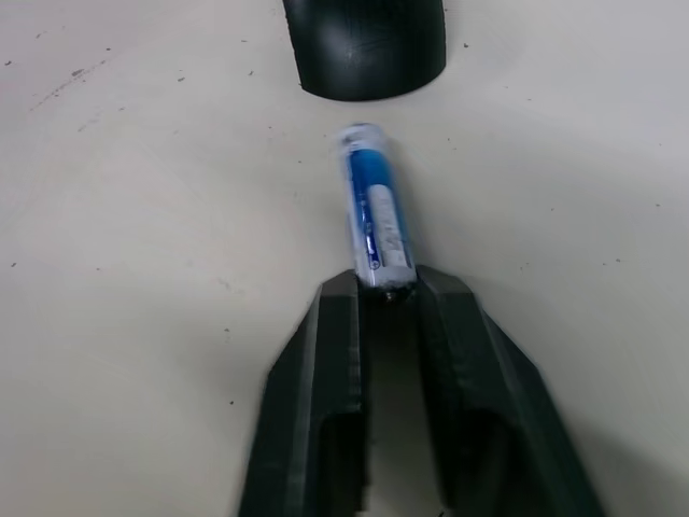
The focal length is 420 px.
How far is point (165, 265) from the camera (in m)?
0.112
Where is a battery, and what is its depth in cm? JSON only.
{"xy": [376, 221], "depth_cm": 9.7}
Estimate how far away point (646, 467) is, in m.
0.079
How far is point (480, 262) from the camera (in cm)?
10.4
